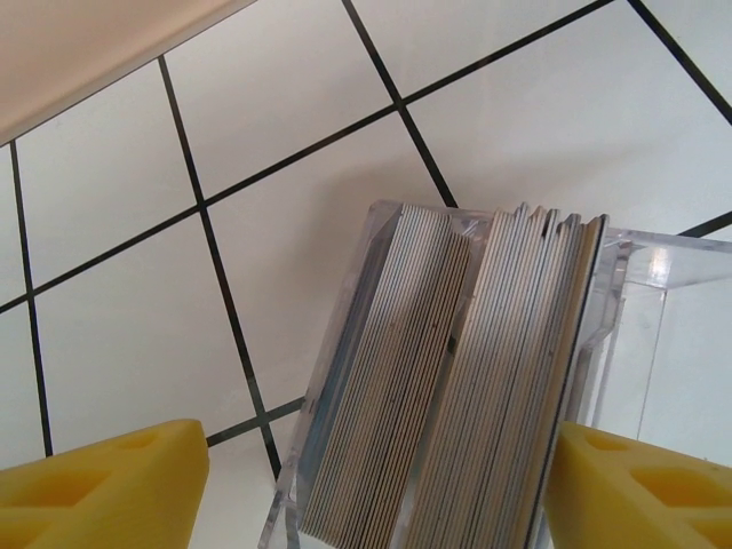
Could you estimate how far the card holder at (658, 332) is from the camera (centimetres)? The camera is 14.6 centimetres from the card holder at (658, 332).
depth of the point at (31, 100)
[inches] That's 10.0 inches.
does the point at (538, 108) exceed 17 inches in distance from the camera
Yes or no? No.
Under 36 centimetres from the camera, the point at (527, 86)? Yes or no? Yes.
